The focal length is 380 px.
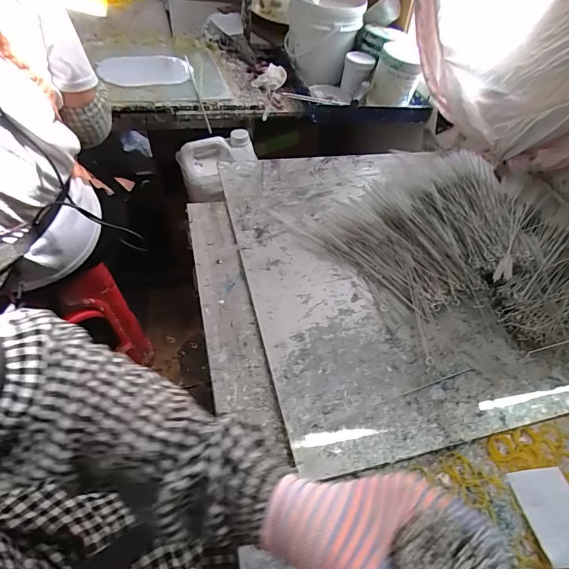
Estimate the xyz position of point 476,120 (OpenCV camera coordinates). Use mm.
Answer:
(367, -313, 733)

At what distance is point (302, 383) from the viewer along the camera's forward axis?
1.592 feet

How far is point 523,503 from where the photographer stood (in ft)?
1.411

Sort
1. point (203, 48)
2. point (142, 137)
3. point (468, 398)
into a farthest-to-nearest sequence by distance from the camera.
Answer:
point (142, 137) → point (203, 48) → point (468, 398)

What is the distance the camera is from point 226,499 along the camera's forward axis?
0.842 ft

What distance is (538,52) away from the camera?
2.094 feet

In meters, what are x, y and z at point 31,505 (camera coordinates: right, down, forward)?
(-0.266, 0.232, 0.403)

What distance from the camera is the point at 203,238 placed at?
63.6 centimetres

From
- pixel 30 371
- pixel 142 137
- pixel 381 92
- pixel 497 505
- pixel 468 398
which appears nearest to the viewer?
pixel 30 371

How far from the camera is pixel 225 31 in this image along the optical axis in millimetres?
1007

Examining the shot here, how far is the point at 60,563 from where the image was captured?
383 mm

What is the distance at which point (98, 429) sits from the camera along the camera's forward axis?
0.934ft

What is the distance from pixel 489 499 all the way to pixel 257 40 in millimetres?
1165

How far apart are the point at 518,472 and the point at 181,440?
40.3 centimetres

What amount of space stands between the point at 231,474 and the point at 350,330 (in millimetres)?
317

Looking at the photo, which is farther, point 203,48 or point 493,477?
point 203,48

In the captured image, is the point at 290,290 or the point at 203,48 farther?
the point at 203,48

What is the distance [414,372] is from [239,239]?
13.05 inches

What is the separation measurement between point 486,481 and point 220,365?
0.344 meters

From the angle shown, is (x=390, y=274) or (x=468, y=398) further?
(x=390, y=274)

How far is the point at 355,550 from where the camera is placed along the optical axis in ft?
0.679

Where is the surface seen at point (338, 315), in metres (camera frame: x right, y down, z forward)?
(0.077, 0.044, 0.555)

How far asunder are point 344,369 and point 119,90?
0.782 m
